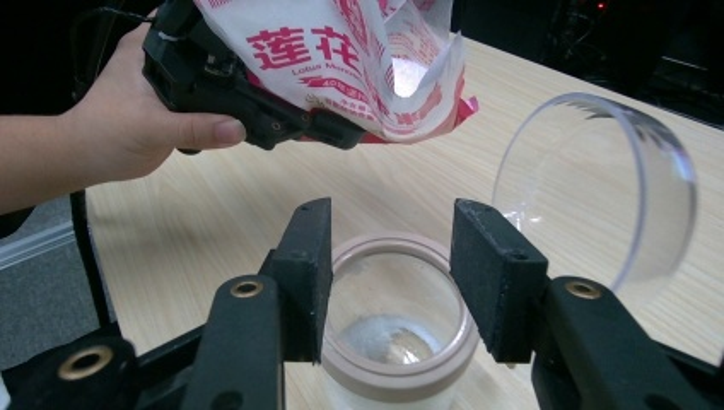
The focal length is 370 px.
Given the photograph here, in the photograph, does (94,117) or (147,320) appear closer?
(94,117)

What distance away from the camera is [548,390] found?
2.71 inches

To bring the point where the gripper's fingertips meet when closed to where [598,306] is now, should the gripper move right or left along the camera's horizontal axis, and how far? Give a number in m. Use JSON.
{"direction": "right", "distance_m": 0.033}

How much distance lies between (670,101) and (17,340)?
2.471m

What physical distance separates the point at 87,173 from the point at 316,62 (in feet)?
0.566

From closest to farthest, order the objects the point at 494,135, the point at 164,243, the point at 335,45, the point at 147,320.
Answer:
the point at 335,45, the point at 147,320, the point at 164,243, the point at 494,135

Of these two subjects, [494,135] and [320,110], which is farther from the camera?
[494,135]

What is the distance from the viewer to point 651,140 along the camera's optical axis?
0.095 metres

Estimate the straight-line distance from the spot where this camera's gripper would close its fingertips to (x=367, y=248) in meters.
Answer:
0.077

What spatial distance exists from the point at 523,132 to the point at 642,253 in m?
0.071

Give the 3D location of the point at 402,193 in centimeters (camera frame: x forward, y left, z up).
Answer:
(35.0, -3.9, 1.1)

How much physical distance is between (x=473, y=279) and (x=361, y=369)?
0.251ft

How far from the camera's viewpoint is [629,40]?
1488 millimetres

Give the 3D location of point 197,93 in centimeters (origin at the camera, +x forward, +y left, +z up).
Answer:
(20.3, 9.0, 6.2)

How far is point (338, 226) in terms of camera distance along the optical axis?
32.2cm

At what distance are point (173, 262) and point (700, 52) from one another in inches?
84.57

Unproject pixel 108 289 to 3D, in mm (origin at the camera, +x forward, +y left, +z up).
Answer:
(301, 206, -68)

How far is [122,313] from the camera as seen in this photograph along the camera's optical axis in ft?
0.880

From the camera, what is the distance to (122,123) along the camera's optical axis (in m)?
0.216

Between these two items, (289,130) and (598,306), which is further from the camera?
(289,130)

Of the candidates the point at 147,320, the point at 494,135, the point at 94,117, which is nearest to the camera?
the point at 94,117

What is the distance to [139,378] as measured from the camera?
0.062 meters

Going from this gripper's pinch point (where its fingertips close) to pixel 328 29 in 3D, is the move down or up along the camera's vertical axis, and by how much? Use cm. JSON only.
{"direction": "up", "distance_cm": 8.7}

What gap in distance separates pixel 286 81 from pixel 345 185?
18.0cm

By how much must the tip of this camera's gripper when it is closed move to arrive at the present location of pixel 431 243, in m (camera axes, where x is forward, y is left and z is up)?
(0.075, -0.027, -0.011)

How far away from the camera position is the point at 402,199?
1.130 ft

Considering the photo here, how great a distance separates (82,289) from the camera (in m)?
1.061
